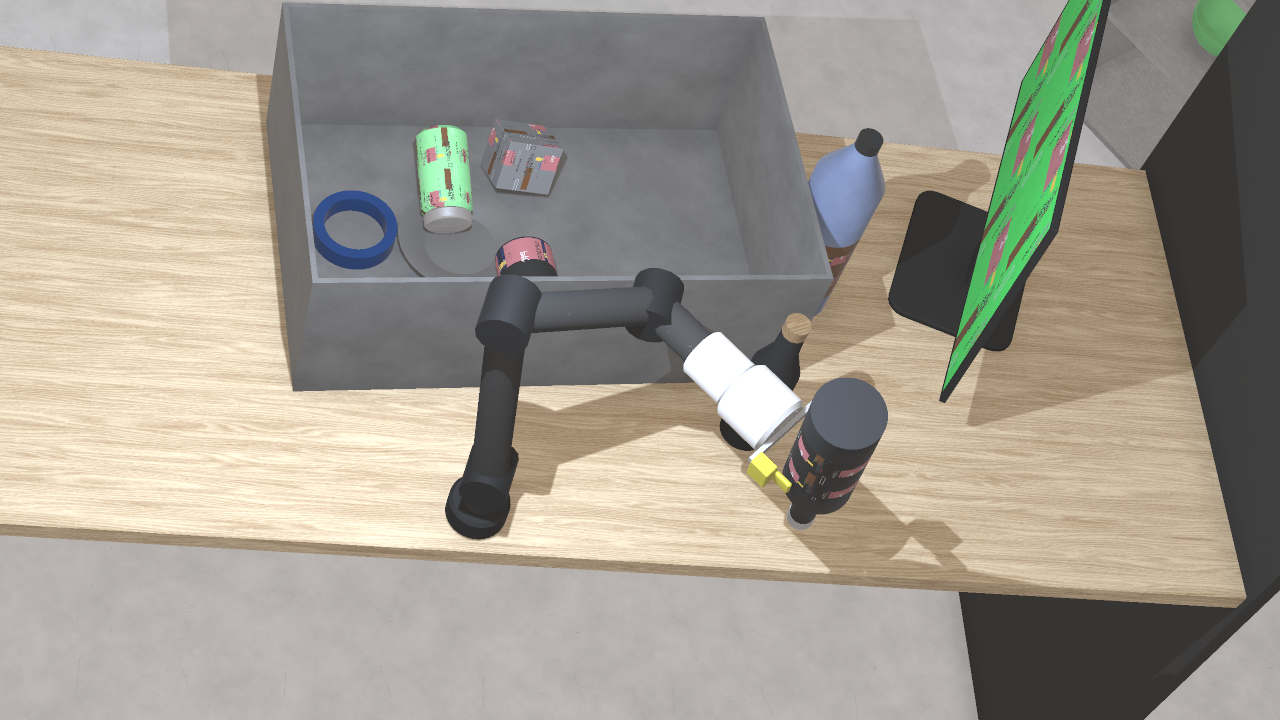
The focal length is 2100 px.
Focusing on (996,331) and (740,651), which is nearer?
(996,331)

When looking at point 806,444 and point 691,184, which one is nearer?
point 806,444

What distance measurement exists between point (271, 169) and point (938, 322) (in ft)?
2.841

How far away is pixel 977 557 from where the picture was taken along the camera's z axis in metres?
2.530

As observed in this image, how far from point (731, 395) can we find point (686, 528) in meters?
0.332

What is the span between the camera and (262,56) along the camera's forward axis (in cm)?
378.1

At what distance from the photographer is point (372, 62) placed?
8.434ft

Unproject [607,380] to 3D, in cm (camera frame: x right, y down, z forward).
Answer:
(-3.9, 2.5, 253.5)

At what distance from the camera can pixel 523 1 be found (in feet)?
13.134

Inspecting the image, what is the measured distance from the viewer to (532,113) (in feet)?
8.885

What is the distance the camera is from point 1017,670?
3243 mm

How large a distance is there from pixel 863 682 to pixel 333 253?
1.283 metres

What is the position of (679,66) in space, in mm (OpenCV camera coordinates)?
(50, -374, 2678)

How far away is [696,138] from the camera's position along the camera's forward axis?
2788 mm

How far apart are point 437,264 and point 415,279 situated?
284mm

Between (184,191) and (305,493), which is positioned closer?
(305,493)

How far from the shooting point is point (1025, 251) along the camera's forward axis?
2.349 metres
